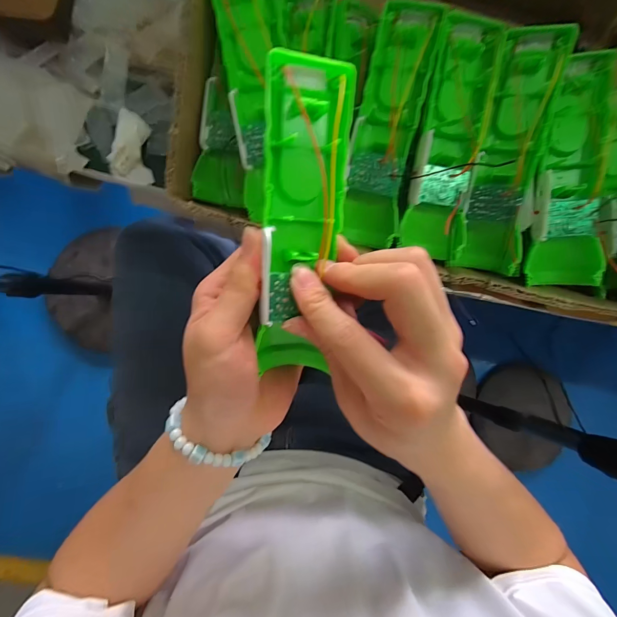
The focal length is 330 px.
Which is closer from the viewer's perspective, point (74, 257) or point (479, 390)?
point (74, 257)

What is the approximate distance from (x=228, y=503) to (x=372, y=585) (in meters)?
0.150

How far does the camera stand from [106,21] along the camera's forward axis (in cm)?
25.7

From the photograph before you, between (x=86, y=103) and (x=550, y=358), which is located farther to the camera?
(x=550, y=358)

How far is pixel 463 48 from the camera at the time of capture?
23.0cm

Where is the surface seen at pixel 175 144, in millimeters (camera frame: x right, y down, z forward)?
(-89, -110, 221)

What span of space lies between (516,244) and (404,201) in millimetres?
89

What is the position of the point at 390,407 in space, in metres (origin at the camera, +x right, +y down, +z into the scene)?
(0.036, 0.043, 0.144)

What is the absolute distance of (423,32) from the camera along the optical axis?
0.720 ft

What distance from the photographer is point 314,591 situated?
0.833 feet

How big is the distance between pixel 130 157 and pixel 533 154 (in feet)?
1.010

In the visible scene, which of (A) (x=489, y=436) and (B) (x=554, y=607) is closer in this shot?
(B) (x=554, y=607)

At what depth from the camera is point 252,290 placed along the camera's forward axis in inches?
6.55

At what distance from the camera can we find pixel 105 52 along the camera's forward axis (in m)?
0.263

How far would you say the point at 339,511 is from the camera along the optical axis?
1.058 feet

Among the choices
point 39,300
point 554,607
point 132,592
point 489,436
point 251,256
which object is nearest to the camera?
point 251,256

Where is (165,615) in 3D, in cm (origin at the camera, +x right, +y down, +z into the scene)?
(-11.4, 24.4, 26.3)

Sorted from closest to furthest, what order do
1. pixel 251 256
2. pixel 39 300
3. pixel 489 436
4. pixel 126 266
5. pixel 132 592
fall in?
pixel 251 256, pixel 132 592, pixel 126 266, pixel 39 300, pixel 489 436

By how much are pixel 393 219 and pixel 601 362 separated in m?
0.996

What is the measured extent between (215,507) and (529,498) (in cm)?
28.5

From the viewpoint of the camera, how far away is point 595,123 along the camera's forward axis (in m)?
0.233

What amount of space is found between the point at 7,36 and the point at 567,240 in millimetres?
453

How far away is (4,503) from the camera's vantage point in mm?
1018
